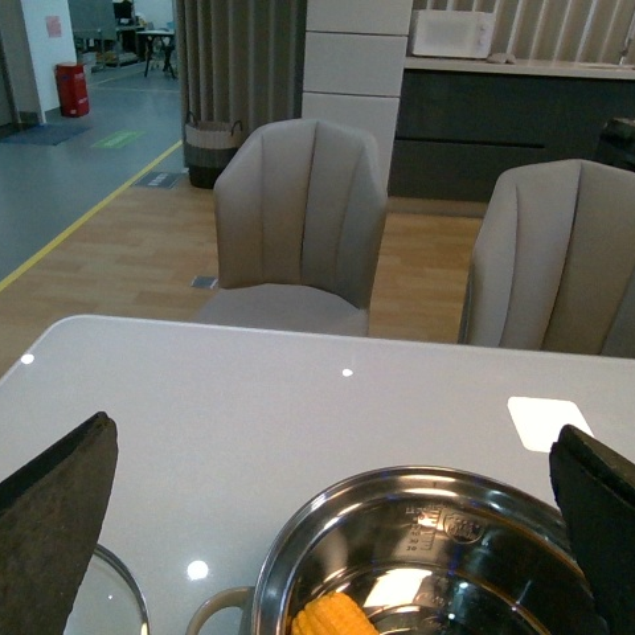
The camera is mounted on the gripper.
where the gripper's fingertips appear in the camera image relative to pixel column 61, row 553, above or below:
Above.
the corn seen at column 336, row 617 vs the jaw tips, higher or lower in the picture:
Lower.
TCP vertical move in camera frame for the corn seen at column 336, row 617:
Down.
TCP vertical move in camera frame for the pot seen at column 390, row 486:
Down.
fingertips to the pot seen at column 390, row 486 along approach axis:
0.18m.
